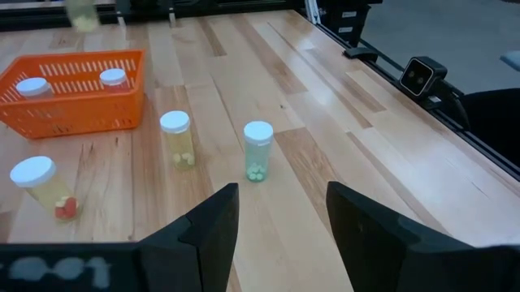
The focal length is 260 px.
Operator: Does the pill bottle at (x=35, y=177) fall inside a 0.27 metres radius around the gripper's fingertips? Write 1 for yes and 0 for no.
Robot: 1
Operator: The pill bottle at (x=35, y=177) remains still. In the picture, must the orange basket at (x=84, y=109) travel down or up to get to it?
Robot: down
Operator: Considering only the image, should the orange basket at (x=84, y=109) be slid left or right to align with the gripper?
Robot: right
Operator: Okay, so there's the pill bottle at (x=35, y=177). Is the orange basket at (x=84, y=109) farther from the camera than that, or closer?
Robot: farther
